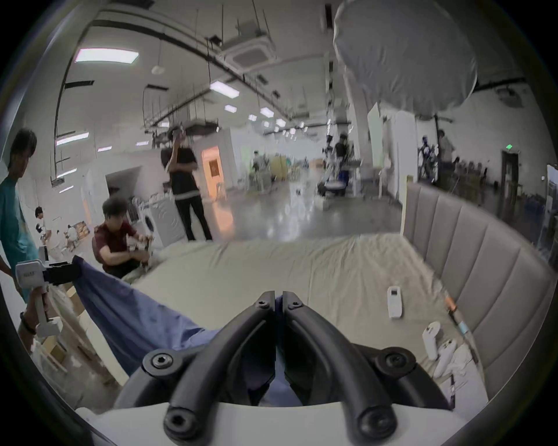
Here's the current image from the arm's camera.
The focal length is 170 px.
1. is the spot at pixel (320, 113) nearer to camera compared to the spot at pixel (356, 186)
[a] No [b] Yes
[a]
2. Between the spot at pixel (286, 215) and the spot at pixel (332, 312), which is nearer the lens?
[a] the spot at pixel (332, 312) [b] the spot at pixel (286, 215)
[a]
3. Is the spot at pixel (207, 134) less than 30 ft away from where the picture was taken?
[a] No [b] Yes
[b]
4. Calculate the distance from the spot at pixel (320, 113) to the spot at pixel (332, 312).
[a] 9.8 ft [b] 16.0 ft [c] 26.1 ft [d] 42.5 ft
[c]
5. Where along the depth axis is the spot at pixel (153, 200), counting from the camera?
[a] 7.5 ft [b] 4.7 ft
[a]
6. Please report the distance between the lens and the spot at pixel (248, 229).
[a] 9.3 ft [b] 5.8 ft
[a]
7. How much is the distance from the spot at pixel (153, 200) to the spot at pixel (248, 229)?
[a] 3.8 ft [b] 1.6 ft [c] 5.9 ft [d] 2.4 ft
[c]
